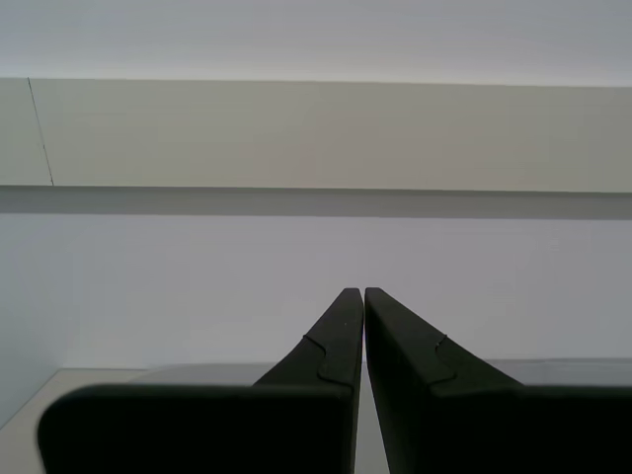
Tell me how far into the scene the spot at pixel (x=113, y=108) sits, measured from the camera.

Estimated at 16.7 inches.

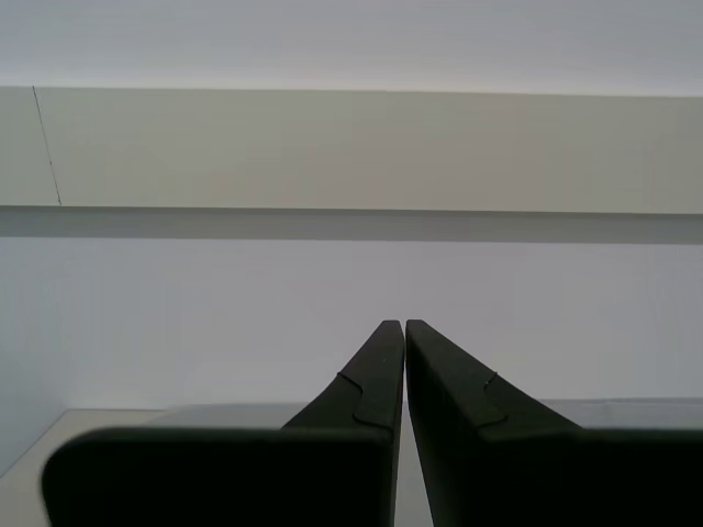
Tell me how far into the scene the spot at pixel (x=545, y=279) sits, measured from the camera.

Estimated at 21.5 inches.

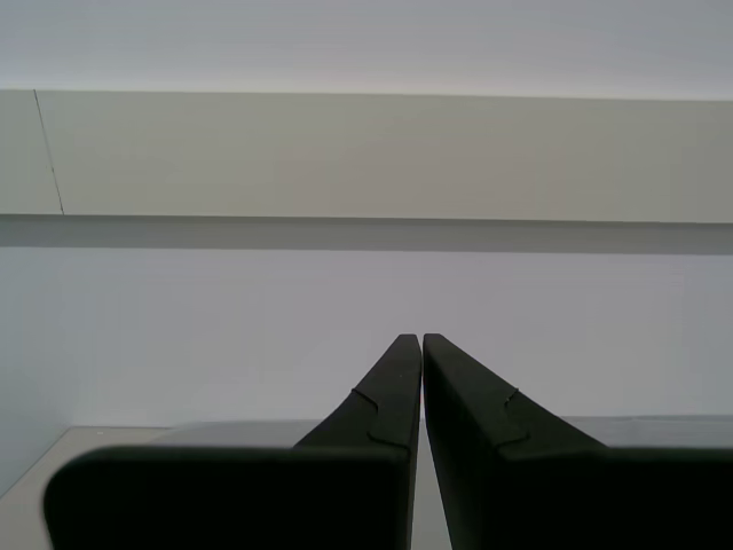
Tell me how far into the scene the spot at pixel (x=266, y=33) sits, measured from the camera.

Estimated at 17.1 inches.

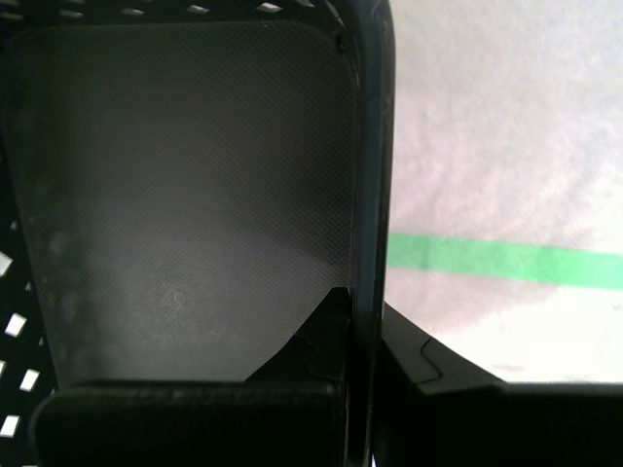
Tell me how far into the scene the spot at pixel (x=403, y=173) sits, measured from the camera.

Estimated at 7.7 inches.

